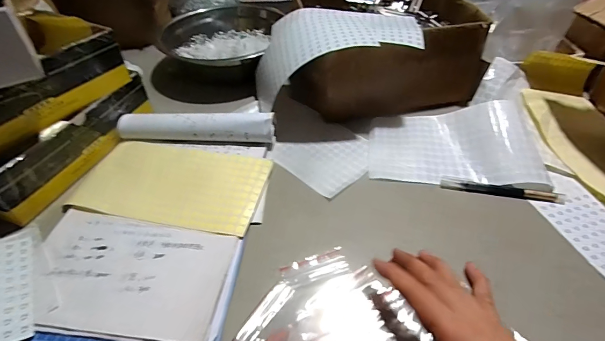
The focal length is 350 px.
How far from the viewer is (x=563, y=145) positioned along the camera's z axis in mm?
467

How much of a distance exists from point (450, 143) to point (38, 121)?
0.51 meters

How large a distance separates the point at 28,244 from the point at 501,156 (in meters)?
0.56

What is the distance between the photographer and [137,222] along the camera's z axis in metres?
0.40

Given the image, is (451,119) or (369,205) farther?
(451,119)

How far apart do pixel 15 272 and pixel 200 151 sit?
0.23 metres

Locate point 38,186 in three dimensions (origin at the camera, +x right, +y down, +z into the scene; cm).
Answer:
(-30.9, 1.9, 41.5)

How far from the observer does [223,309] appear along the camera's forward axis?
13.08 inches

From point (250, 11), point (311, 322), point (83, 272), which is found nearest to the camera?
point (311, 322)

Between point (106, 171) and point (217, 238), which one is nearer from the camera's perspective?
point (217, 238)

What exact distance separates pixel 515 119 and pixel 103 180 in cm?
54.6

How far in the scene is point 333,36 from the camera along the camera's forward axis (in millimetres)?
465

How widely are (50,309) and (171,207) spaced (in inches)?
5.74

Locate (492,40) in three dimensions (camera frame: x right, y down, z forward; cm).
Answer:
(31.0, -21.1, 57.6)

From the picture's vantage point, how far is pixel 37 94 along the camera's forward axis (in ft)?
1.32

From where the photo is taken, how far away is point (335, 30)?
47.9cm

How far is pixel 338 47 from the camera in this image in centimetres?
44.7

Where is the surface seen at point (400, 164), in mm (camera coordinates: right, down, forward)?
(129, -7, 467)

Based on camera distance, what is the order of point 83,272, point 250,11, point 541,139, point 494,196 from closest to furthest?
point 83,272 → point 494,196 → point 541,139 → point 250,11

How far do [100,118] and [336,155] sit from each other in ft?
1.06

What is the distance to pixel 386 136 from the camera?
50.2cm

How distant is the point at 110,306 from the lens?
0.33 m
